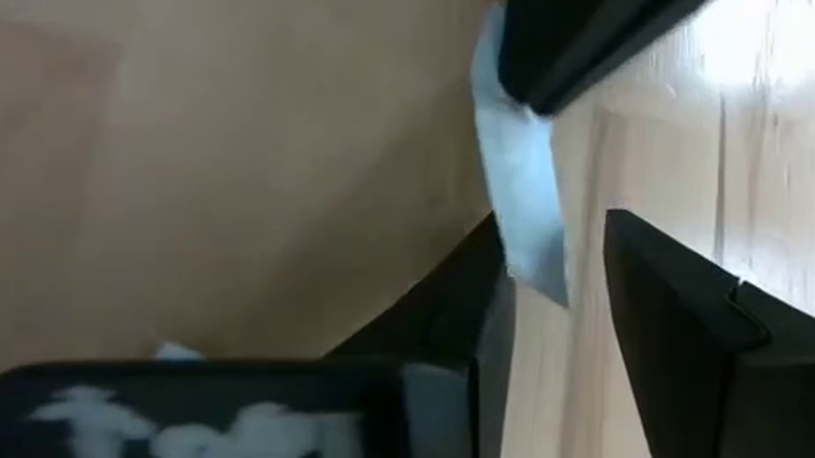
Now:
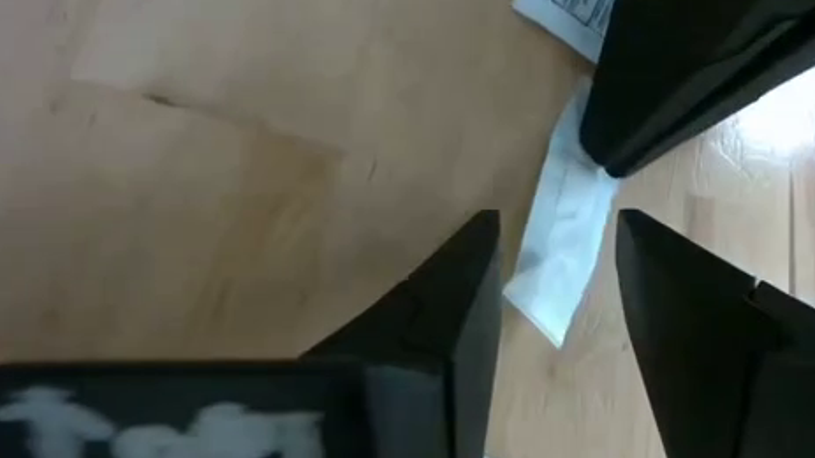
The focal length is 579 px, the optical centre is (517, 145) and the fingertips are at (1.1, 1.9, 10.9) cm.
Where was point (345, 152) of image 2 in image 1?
[125, 50]
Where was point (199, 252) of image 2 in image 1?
out of view
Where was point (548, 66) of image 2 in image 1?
out of view
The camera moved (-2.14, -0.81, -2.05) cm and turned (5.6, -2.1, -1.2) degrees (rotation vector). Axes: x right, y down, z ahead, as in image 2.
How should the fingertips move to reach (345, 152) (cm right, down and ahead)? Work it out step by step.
Same point in image 1: (125, 50)
Lens distortion: small
With the camera's turn undone = (125, 50) rotated by (-5.6, 2.1, 1.2) degrees = (161, 101)
Shift in x = 161 - 345 = -184 px
Pixels from centre = 161 - 517 = -356 px
Depth = (focal length * move right - pixels from centre * move ahead) / shift = (579 * (-2.14) - (-356) * (-2.05)) / (-184) = (-1239.06 - 729.8) / (-184) = -1968.86 / (-184) = 10.7 cm
Right of the camera = (x - centre x) * depth / focal length = (345 - 517) * 10.7 / 579 = -3.2 cm
Down from the camera = (y - centre y) * depth / focal length = (152 - 145) * 10.7 / 579 = 0.1 cm
Offset = (right, down, depth) - fingertips = (-3.2, 0.1, 10.7) - (1.1, 1.9, 10.9) = (-4.3, -1.8, -0.2) cm
Would the fingertips close on that exact spot? maybe
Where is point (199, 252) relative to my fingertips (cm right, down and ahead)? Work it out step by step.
Same point in image 1: out of view, so can't triangulate
Estimated depth ≈ 9.1 cm
Right of the camera = (x - centre x) * depth / focal length = (199 - 517) * 9.1 / 579 = -5.0 cm
Down from the camera = (y - centre y) * depth / focal length = (252 - 145) * 9.1 / 579 = 1.7 cm
Offset = (right, down, depth) - fingertips = (-5.0, 1.7, 9.1) - (1.1, 1.9, 10.9) = (-6.1, -0.2, -1.8) cm
Would the fingertips close on that exact spot? no
